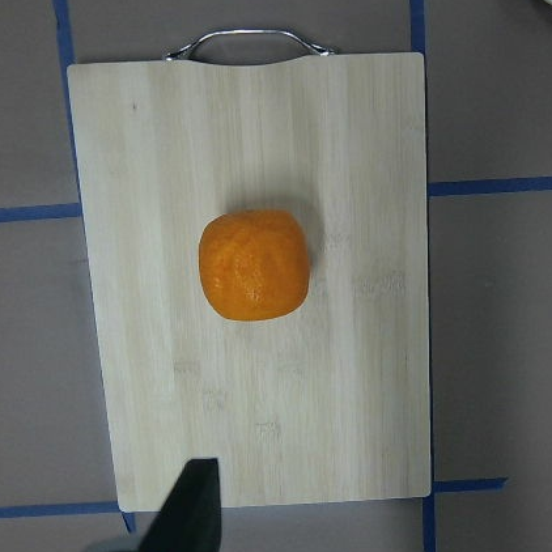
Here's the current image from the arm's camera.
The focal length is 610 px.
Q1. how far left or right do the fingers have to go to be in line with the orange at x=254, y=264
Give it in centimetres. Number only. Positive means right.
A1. -7.3

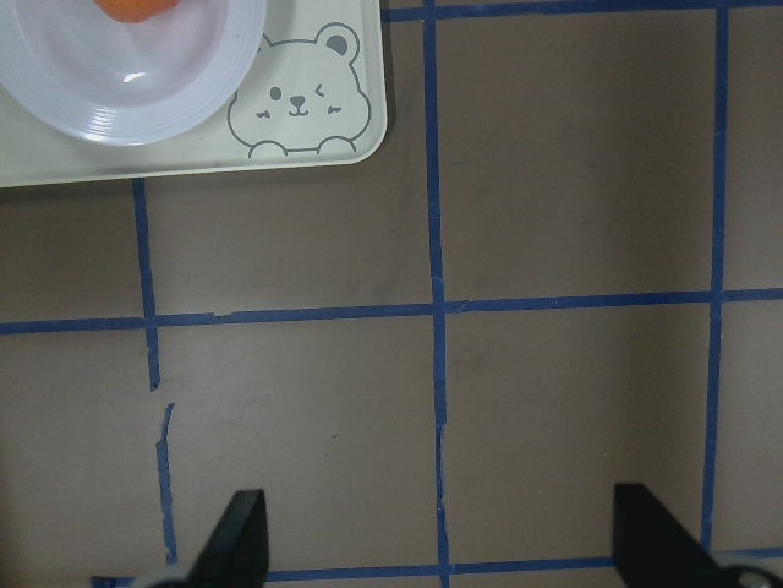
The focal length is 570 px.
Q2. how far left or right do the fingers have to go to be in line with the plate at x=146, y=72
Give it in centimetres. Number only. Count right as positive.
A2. -21.1

